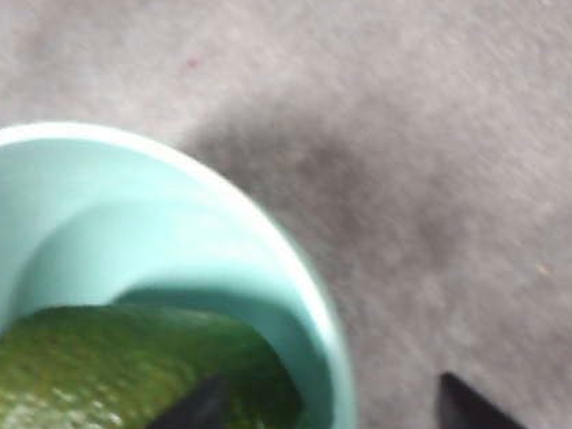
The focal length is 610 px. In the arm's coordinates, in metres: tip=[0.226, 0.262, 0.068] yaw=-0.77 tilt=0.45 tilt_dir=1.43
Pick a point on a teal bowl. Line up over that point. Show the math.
Teal bowl: pixel (27, 218)
Where the gripper would land: (374, 356)
Offset right in the image ≈ -0.075 m
Offset up in the image ≈ 0.036 m
Image right, in the arm's axes = (cos(yaw), sin(yaw)) = (cos(-0.77), sin(-0.77)) = (0.718, -0.696)
Image up, in the arm's axes = (-sin(yaw), cos(yaw)) = (0.696, 0.718)
Move = offset right × image right + offset up × image up = -0.075 × (0.718, -0.696) + 0.036 × (0.696, 0.718) = (-0.029, 0.078) m
New position = tip + move = (0.226, 0.262) + (-0.029, 0.078) = (0.197, 0.340) m
Distance to move = √((-0.029)² + 0.078²) = 0.083 m
Lined up before moving (within 0.02 m)? 0.083 ≥ 0.02, so no
